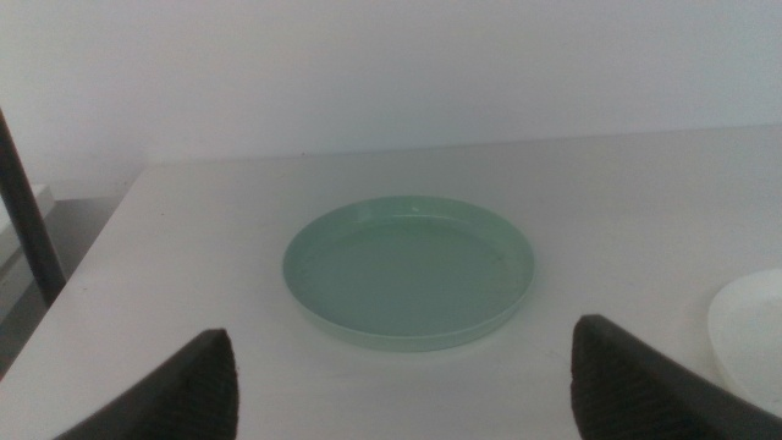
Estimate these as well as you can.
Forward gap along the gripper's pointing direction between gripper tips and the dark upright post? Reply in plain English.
27.3 centimetres forward.
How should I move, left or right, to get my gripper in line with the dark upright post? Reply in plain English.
That's left.
